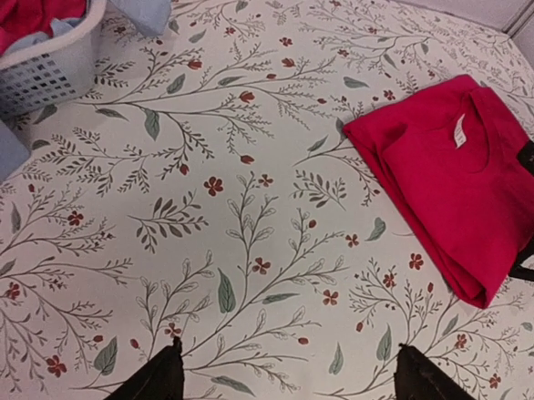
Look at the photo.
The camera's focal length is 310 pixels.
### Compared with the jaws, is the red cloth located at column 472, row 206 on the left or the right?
Going by the photo, right.

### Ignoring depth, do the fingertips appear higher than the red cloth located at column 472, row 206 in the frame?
No.

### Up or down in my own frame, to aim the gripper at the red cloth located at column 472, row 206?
It's down.

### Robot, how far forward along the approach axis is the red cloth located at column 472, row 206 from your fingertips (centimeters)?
20.3 centimeters from the fingertips.

